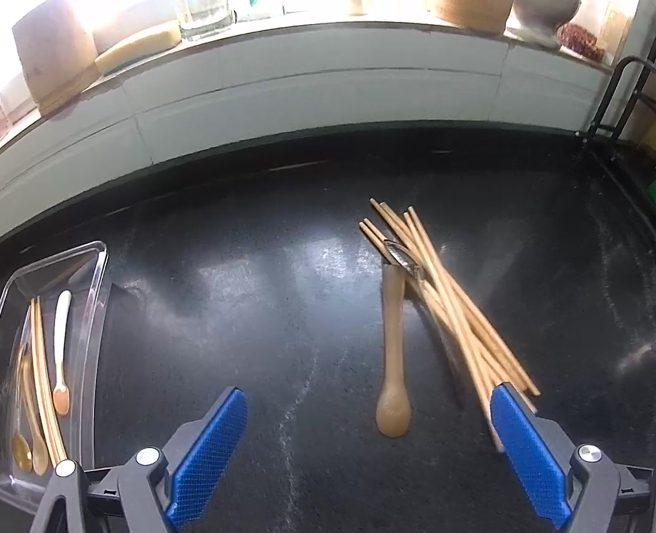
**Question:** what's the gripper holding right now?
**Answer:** nothing, it's empty

**Question:** Find the depth of the wooden spoon at pixel (394,358). [centimeters]
**Answer:** 24.1

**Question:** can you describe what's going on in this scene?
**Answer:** a gripper with two blue pads is open over a shiny black counter. a loose pile of chopsticks and a tan spoon-like utensil lie on the counter, and a clear tray on the left holds more chopsticks and spoons. behind it there's a white tiled wall with a bright ledge holding various items.

**Question:** Taking depth into account, what's the distance between the wooden spoon at pixel (394,358) and pixel (416,204) (centimeters)?
**Answer:** 18.1

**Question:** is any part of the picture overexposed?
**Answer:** yes, the windowsill at the top

**Question:** What's the depth of pixel (93,245) in this frame (centimeters)?
**Answer:** 28.5

